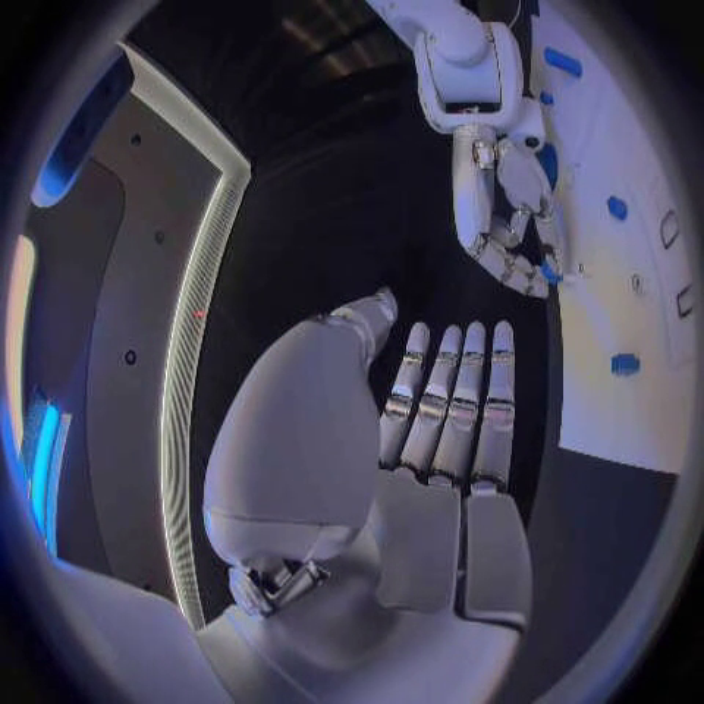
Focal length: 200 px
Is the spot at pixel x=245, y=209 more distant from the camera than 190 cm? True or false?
false

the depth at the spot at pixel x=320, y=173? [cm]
90.5 cm

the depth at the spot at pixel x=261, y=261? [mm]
949 mm

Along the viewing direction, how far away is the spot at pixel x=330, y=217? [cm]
79.4 cm

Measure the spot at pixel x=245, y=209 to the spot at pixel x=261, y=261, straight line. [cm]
62.0 cm

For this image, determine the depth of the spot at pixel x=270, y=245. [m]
0.945 m

